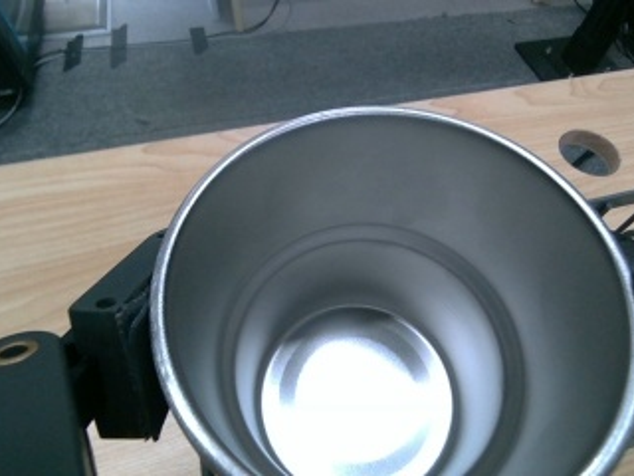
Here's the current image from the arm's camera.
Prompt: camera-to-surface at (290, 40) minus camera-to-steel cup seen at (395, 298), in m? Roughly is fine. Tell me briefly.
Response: The surface at (290, 40) is farther by 1.3 m.

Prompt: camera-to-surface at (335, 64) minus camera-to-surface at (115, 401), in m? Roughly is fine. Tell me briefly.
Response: The surface at (335, 64) is farther by 1.3 m.

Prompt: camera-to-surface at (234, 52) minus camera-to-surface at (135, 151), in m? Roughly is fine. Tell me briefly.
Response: The surface at (234, 52) is farther by 1.1 m.

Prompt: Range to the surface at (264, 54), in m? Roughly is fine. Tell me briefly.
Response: 1.4 m.

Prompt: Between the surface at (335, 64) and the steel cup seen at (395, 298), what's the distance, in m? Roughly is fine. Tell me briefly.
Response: Approximately 1.4 m.

